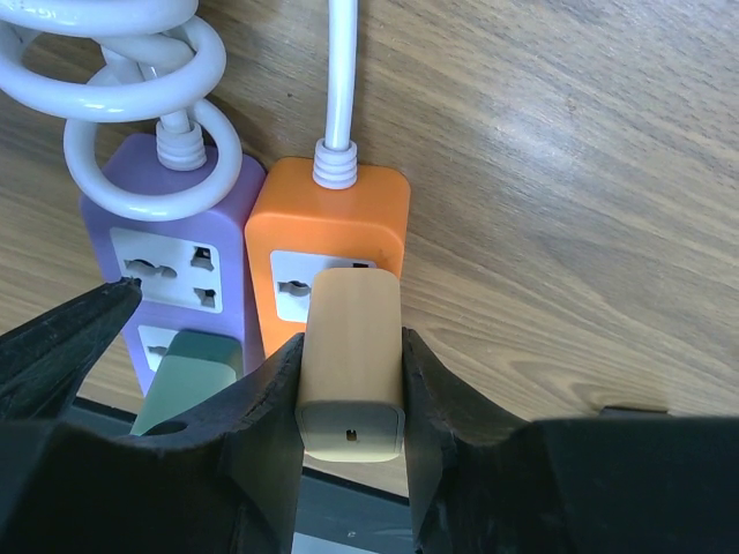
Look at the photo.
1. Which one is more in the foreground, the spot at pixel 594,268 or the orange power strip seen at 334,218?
It's the orange power strip seen at 334,218.
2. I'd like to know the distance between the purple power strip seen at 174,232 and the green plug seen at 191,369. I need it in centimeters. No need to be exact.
roughly 5 cm
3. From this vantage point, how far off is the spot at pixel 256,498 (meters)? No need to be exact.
Its depth is about 0.08 m.
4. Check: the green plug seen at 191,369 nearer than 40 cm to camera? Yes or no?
yes
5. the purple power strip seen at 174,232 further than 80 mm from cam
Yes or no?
yes
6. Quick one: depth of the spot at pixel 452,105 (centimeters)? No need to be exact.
Roughly 14 cm from the viewpoint.
